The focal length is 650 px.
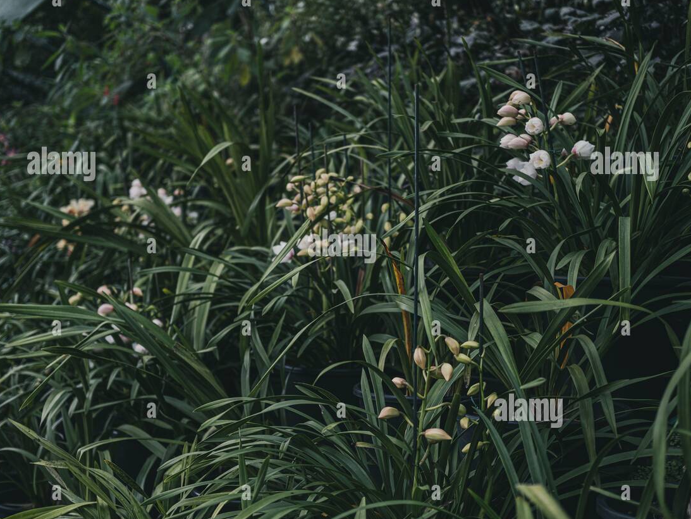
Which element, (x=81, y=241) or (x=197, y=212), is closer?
(x=81, y=241)

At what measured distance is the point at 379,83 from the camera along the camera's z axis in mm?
2163

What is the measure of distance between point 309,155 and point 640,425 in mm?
1465

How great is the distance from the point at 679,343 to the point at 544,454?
1.33 feet

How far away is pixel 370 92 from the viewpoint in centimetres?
214

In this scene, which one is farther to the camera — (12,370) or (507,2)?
(507,2)

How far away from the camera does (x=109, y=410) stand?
6.16 ft

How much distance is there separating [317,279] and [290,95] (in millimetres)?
1944

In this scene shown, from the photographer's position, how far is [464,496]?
3.68 feet

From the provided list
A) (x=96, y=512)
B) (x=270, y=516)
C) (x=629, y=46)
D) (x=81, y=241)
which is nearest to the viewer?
(x=270, y=516)

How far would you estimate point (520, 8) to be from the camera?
8.69ft

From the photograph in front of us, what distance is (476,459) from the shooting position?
4.10ft

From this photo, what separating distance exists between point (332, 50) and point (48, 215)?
1591 mm

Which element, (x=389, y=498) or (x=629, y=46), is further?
(x=629, y=46)

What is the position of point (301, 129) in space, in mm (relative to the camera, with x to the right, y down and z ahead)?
(-192, -572, 2876)

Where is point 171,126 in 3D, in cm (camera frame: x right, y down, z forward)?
(-75, -57, 282)

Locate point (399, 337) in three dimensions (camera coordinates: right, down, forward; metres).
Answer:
(0.12, 0.18, 1.48)

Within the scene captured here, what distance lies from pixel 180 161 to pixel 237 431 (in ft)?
4.50

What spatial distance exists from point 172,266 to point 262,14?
241 cm

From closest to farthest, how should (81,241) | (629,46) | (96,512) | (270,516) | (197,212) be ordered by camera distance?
1. (270,516)
2. (96,512)
3. (629,46)
4. (81,241)
5. (197,212)

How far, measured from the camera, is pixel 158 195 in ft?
7.76

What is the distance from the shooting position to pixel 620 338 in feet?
4.50

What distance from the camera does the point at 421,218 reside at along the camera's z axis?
1.36 m
